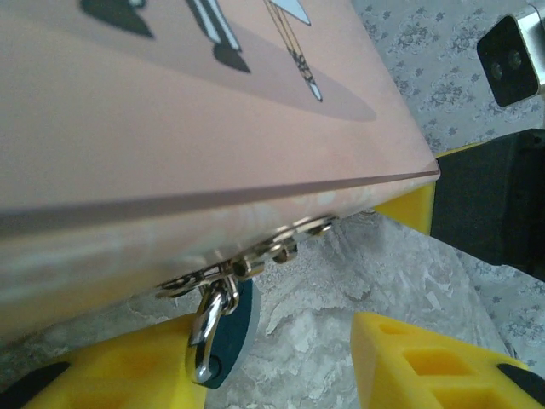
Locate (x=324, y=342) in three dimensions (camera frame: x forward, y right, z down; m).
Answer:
(0.174, 0.025, 0.072)

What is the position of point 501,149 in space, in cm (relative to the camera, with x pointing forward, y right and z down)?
(14.7, 10.0, -2.5)

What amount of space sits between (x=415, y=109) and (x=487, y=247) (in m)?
0.493

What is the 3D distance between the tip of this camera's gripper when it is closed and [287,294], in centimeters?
7.5

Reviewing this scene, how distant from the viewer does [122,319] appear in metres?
0.102

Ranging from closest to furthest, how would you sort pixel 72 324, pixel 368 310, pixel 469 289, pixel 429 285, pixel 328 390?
pixel 72 324 < pixel 328 390 < pixel 368 310 < pixel 429 285 < pixel 469 289

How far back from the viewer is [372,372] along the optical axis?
0.074m

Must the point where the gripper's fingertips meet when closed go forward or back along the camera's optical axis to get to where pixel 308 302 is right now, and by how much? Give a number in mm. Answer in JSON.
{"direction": "forward", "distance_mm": 86}

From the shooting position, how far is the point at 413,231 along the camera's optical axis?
39.6 centimetres

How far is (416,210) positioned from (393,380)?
0.110m

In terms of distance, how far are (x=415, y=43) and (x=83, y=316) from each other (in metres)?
0.634

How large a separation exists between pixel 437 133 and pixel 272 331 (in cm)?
53.7

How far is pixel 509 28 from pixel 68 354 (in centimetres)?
21.7

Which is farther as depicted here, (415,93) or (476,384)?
(415,93)

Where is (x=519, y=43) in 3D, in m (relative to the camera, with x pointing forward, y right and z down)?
(0.160, 0.118, -0.078)

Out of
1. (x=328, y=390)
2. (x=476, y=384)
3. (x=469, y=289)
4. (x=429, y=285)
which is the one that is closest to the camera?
(x=476, y=384)

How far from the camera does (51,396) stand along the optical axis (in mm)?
54

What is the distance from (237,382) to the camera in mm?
123

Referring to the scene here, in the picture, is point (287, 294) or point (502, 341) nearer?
point (287, 294)

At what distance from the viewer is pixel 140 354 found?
7.1 centimetres

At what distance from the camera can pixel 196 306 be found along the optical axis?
125 mm

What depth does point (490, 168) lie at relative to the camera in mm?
149

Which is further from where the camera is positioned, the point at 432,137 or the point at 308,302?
the point at 432,137

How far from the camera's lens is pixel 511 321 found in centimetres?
56.1

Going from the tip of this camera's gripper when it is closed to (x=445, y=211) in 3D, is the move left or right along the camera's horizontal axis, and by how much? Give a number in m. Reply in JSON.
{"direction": "right", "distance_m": 0.077}

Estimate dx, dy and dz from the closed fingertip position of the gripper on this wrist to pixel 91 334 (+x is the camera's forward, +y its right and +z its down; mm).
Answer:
(1, -54, 2)

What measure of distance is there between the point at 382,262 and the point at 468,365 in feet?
0.742
